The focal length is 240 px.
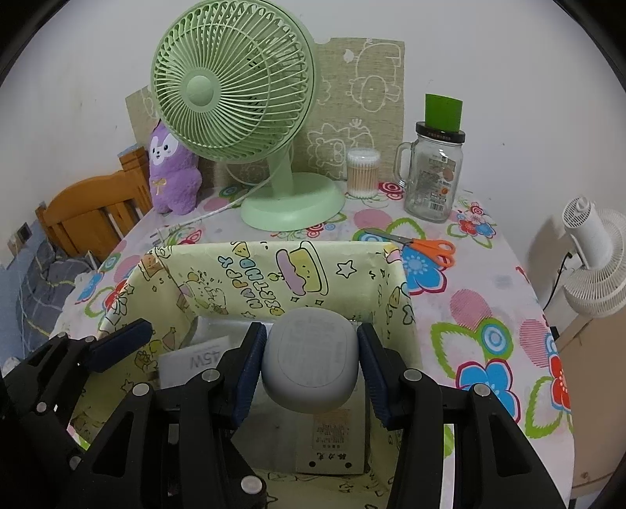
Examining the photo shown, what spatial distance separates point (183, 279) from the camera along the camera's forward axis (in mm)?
186

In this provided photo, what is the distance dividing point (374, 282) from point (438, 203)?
21.5 cm

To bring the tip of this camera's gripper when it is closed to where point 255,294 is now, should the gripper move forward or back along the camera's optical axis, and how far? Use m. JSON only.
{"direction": "forward", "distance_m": 0.058}

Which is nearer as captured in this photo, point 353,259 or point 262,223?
point 353,259

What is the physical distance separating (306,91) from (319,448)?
0.956 feet

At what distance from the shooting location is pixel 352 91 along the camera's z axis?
33.0 cm

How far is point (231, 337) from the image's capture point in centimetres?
21.1

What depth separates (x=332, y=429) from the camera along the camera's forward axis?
13.2 cm

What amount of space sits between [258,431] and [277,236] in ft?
0.813

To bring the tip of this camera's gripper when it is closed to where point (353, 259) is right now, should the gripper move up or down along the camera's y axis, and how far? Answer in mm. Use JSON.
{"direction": "up", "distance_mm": 43}

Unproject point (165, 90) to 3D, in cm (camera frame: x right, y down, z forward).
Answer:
(-17.5, -21.4, 19.0)

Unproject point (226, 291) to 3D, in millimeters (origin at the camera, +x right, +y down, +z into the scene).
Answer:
(-68, 19, 188)

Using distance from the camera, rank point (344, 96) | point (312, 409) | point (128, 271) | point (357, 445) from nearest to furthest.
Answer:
point (312, 409) → point (357, 445) → point (128, 271) → point (344, 96)

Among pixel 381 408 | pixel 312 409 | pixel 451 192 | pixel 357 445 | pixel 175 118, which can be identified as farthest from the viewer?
pixel 451 192

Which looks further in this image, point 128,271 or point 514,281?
point 128,271

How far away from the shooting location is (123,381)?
0.393 feet

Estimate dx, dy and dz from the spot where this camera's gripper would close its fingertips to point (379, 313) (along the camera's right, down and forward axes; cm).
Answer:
(4.4, -0.7, 2.2)

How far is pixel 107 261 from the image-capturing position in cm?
33.9

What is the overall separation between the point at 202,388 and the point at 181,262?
0.436 ft

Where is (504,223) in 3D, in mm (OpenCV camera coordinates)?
(474, -111, 444)

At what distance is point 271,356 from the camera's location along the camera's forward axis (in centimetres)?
10.1

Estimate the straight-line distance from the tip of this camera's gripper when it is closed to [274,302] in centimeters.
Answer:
6.9

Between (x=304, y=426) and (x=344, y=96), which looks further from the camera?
(x=344, y=96)

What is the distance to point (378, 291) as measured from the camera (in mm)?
161

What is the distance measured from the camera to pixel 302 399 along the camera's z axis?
9.1 cm

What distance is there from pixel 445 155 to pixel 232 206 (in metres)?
0.355

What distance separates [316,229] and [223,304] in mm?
181
